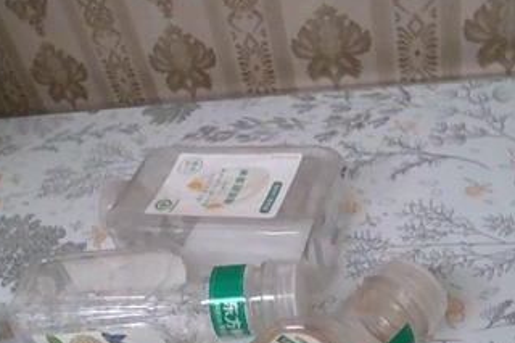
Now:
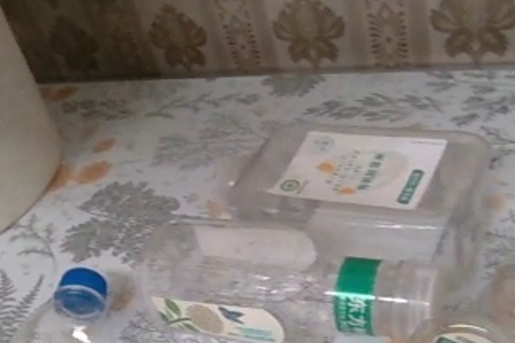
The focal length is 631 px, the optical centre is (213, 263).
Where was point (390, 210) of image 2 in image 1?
[254, 219]
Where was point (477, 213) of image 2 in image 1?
[332, 217]
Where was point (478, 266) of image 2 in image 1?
[341, 266]
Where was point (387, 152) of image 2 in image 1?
[250, 168]
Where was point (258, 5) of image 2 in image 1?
[133, 40]
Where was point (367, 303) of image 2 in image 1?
[240, 305]
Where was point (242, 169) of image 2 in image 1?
[119, 194]
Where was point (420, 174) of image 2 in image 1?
[280, 185]
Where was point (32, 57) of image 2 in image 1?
out of view
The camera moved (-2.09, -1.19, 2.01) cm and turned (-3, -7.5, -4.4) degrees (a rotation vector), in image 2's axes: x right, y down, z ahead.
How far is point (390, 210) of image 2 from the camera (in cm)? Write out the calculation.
Match in image 1: (254, 219)
Lens distortion: small
Corrected for the turn = (254, 219) rotated by (3, 7.5, 4.4) degrees = (343, 191)
Parallax in x = 343 - 390 = -47 px
Pixels from centre = 343 - 213 = 130 px
Depth = (focal length * move right - pixels from centre * move ahead) / parallax = (631 * (-2.09) - 130 * 2.01) / (-47) = (-1318.79 - 261.3) / (-47) = -1580.09 / (-47) = 33.6 cm
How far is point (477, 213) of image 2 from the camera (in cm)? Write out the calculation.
Match in image 1: (332, 217)
Lens distortion: small
Corrected for the turn = (332, 217) rotated by (3, 7.5, 4.4) degrees = (426, 194)
Parallax in x = 426 - 477 = -51 px
Pixels from centre = 426 - 213 = 213 px
Depth = (focal length * move right - pixels from centre * move ahead) / parallax = (631 * (-2.09) - 213 * 2.01) / (-51) = (-1318.79 - 428.13) / (-51) = -1746.92 / (-51) = 34.3 cm
